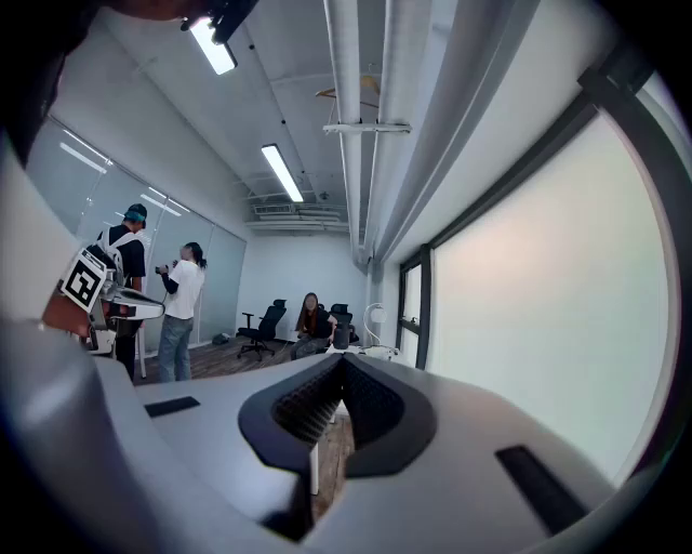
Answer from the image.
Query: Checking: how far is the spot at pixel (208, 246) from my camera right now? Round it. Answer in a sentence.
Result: The range from the camera to the spot at pixel (208, 246) is 256 centimetres.
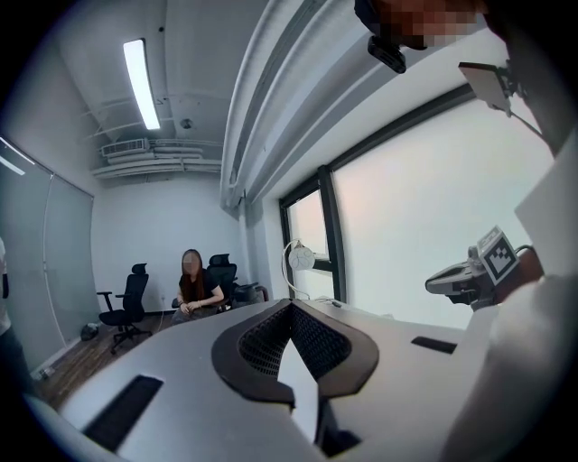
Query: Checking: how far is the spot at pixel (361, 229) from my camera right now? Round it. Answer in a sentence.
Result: The range from the camera to the spot at pixel (361, 229) is 98 centimetres.
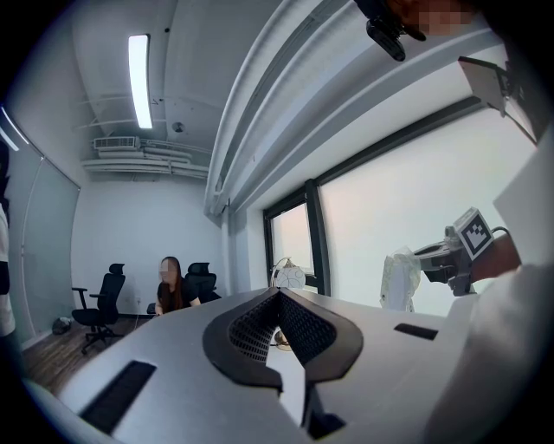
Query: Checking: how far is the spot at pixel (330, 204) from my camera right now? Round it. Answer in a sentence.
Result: The range from the camera to the spot at pixel (330, 204) is 107 centimetres.
